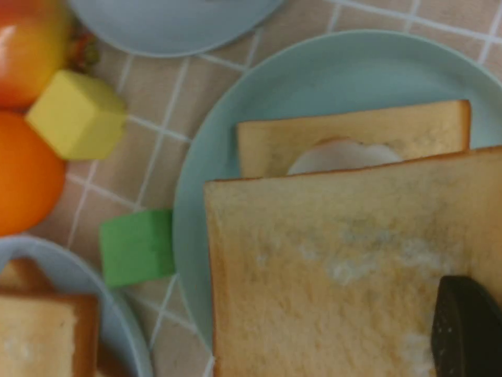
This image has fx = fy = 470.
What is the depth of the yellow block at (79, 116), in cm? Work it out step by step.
Real size ≈ 5.3 cm
Endpoints: (55, 151), (104, 82)
Apparent size = √((104 − 55)² + (151 − 82)²) = 85 px
Depth = focal length × real size / apparent size = 470 × 5.3 / 85 = 29.3 cm
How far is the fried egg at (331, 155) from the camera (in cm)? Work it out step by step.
Real size ≈ 4.3 cm
Endpoints: (297, 159), (393, 150)
Apparent size = √((393 − 297)² + (159 − 150)²) = 96 px
Depth = focal length × real size / apparent size = 470 × 4.3 / 96 = 21.1 cm
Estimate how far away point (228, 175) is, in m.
0.266
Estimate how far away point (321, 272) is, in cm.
13.4
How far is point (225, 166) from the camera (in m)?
0.265
